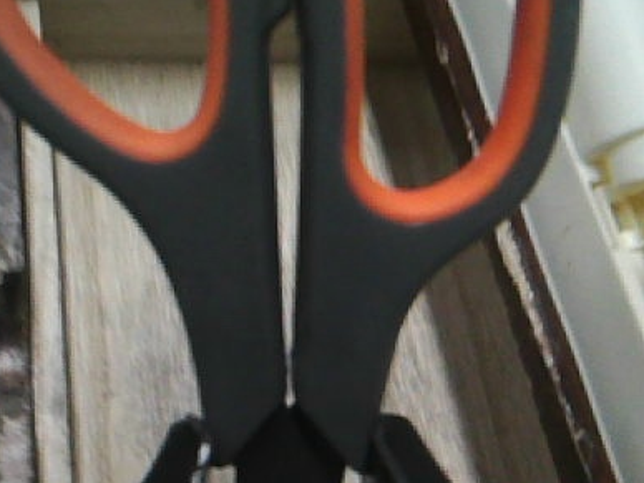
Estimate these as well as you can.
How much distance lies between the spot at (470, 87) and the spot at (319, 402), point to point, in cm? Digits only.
19.5
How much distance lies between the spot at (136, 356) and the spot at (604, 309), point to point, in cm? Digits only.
15.5
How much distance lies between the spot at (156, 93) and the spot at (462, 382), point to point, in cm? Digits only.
17.3
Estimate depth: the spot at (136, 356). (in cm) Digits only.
28.1
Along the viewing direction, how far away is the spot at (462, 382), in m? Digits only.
0.316
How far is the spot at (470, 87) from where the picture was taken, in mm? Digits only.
276
